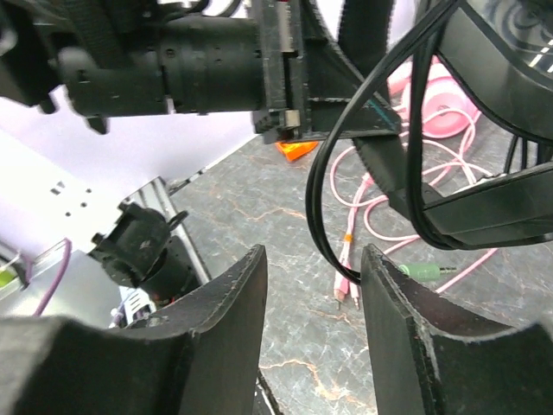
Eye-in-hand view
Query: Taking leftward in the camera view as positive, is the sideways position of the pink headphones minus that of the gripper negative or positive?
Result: Negative
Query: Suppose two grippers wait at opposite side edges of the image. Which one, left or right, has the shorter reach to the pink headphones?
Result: Right
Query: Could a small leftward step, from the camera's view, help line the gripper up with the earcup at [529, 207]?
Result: No
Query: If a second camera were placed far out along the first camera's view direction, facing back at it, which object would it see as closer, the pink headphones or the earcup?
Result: The pink headphones
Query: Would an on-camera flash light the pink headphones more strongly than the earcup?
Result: No
